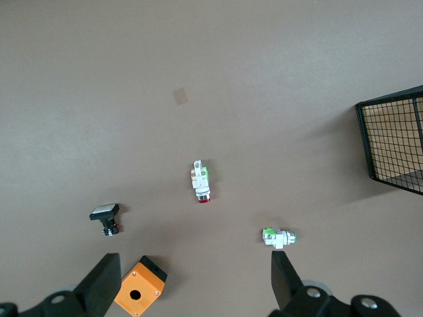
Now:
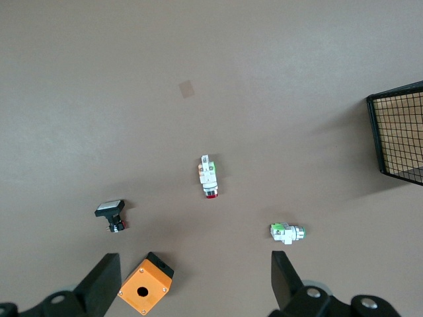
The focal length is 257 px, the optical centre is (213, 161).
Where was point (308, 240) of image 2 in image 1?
[299, 245]
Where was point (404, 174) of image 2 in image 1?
[392, 179]
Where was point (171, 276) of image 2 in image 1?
[164, 280]
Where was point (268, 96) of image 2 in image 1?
[259, 103]
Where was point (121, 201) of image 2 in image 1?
[116, 205]
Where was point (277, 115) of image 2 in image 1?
[269, 122]
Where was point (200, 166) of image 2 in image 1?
[193, 171]
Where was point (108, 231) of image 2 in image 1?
[102, 235]
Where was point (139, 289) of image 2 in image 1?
[131, 292]
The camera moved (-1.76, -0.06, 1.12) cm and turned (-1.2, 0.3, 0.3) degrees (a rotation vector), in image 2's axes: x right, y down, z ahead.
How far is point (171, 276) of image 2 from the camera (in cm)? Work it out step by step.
In image 1: (164, 280)
Lens distortion: small
Corrected for the turn = (164, 280) rotated by (1.2, -0.3, -0.3) degrees = (164, 274)
Disparity in x = 164 - 171 = -7 px, too small to triangulate
Estimated depth ≈ 52.9 cm
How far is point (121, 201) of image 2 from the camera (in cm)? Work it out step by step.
In image 1: (116, 205)
Lens distortion: small
Corrected for the turn = (116, 205) rotated by (1.2, -0.3, -0.3) degrees = (115, 200)
Disparity in x = 115 - 121 = -6 px, too small to triangulate
Estimated depth ≈ 52.5 cm
